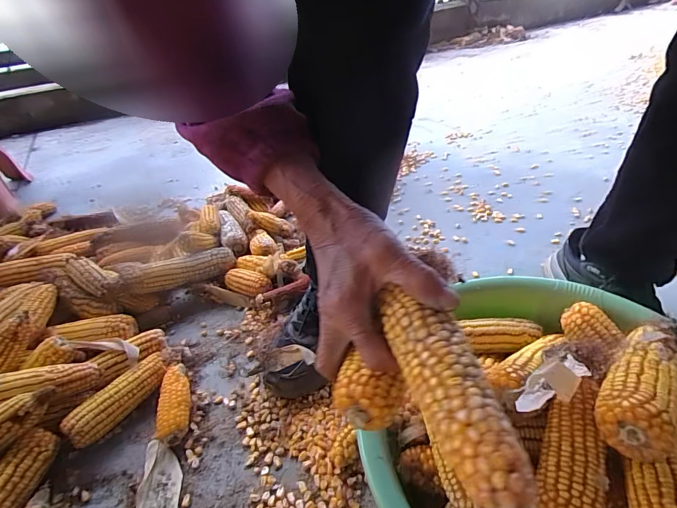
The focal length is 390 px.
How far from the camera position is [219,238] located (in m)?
0.79

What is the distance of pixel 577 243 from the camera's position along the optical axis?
56.1 cm

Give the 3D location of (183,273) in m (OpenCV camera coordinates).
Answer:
(-0.267, 0.034, 0.680)

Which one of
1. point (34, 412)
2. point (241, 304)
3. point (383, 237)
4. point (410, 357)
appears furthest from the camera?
point (241, 304)

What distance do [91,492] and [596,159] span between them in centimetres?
123.1

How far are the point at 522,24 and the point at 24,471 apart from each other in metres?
2.90

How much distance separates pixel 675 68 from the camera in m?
0.34

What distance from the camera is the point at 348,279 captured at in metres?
0.27

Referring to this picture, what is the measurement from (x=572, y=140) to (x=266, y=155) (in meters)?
1.10

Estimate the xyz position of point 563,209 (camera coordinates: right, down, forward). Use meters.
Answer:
(0.472, -0.092, 0.827)

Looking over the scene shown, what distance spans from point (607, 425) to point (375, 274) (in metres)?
0.21

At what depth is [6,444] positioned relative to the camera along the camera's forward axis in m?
0.44

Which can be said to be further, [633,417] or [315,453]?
[315,453]

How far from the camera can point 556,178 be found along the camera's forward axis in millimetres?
940

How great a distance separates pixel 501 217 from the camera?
0.83 metres

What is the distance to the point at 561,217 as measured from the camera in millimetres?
806

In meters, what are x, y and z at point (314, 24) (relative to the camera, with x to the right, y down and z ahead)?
(-0.021, -0.205, 0.353)

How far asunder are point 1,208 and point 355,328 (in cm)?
111.1

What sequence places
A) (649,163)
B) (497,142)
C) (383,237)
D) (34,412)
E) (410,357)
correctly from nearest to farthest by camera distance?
1. (410,357)
2. (383,237)
3. (649,163)
4. (34,412)
5. (497,142)

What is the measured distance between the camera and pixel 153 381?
533 mm

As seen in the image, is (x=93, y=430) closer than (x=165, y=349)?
Yes

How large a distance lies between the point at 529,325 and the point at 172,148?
1.26 meters
